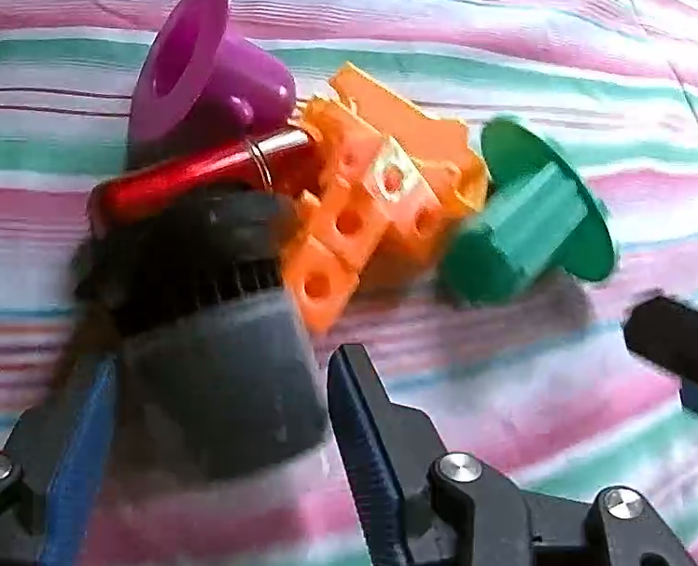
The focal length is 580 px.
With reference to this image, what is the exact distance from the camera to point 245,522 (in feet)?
0.47

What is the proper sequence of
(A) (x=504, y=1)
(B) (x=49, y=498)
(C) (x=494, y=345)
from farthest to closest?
(A) (x=504, y=1)
(C) (x=494, y=345)
(B) (x=49, y=498)

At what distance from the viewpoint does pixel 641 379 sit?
0.22 m

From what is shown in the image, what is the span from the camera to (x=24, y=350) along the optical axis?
0.442 ft

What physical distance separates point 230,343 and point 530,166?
0.455 feet

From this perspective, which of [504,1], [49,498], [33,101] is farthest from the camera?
[504,1]

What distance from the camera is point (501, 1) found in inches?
11.40

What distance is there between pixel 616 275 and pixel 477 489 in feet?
0.61

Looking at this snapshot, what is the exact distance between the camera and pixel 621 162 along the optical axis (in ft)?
0.89

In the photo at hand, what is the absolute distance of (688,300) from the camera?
0.832 feet

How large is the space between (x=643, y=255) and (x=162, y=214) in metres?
0.23

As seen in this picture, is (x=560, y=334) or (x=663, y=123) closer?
(x=560, y=334)

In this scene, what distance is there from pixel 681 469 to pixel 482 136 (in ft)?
0.55

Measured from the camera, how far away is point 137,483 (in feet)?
0.44

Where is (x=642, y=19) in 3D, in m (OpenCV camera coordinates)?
(0.233, -0.184, 0.363)

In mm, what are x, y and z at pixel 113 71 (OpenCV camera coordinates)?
(-81, -73, 178)

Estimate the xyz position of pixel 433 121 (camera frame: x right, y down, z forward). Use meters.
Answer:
(0.031, -0.055, 0.195)

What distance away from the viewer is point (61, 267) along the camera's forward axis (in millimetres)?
147

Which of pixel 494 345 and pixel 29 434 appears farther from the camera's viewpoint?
pixel 494 345

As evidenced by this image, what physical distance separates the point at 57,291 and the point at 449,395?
0.405 ft

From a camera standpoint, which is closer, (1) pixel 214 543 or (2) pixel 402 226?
(1) pixel 214 543

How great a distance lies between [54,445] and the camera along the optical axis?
0.262 feet

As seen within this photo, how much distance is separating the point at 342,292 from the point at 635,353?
8.6 cm
